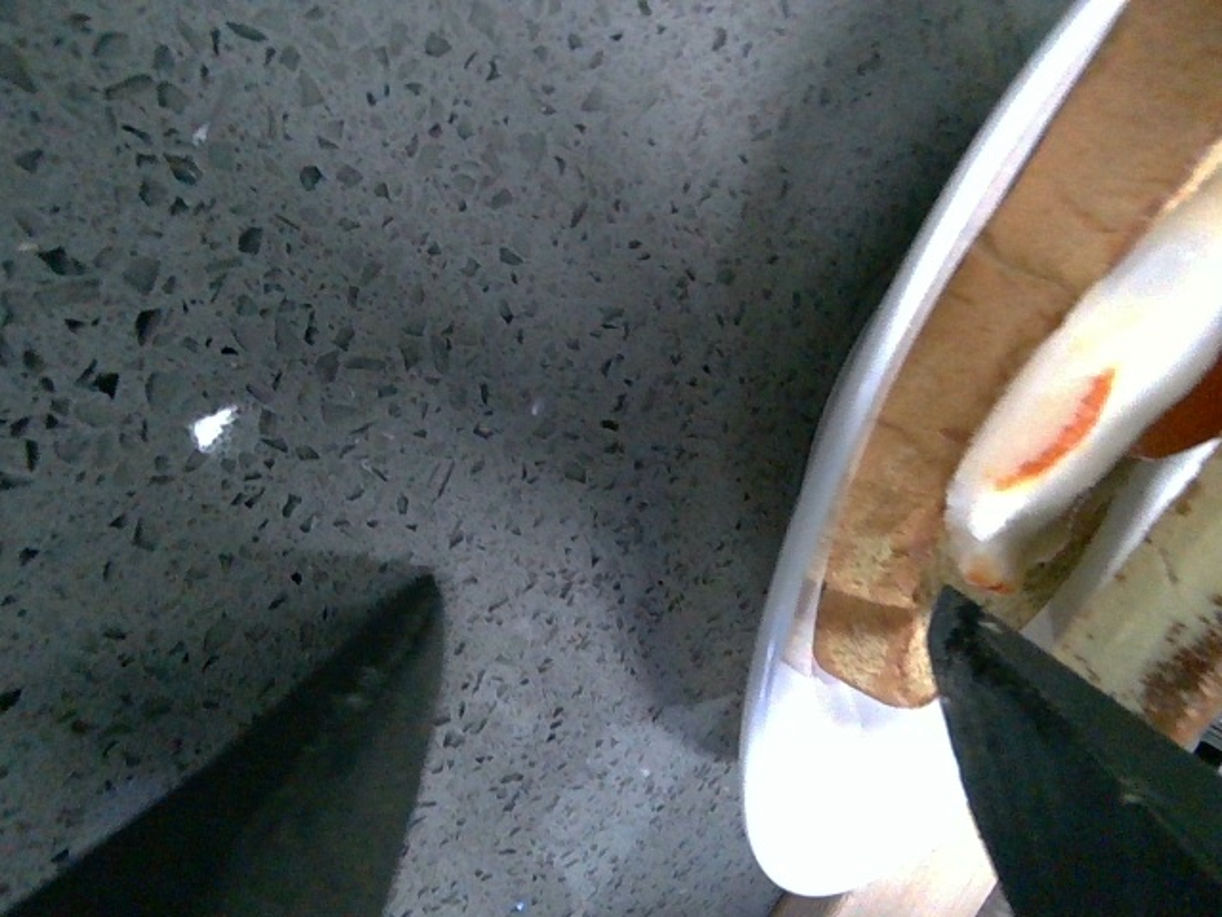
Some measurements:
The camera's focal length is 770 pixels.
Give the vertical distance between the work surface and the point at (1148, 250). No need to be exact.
About 4 centimetres
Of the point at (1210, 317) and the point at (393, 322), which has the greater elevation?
The point at (1210, 317)
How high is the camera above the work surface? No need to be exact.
About 8 centimetres
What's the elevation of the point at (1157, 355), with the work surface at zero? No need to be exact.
About 5 centimetres
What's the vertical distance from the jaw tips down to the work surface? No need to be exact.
About 2 centimetres
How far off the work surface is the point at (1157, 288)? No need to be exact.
About 4 centimetres
